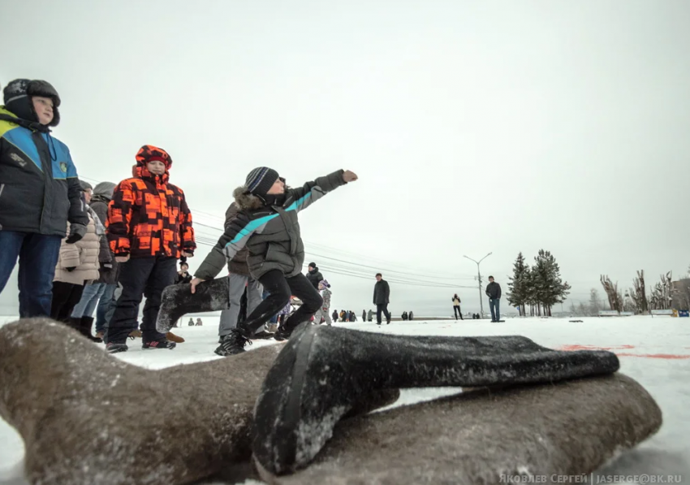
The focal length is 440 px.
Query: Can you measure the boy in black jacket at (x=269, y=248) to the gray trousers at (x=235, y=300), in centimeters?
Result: 88.6 cm.
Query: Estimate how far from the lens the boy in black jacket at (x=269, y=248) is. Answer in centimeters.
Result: 270.3 cm.
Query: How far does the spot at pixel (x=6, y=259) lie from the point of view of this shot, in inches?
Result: 86.3 in.
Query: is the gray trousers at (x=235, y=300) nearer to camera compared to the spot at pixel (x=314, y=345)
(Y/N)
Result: N.
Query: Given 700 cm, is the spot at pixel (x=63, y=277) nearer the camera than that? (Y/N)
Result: Y.
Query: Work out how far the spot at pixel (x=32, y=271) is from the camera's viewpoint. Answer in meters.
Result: 2.313 m.
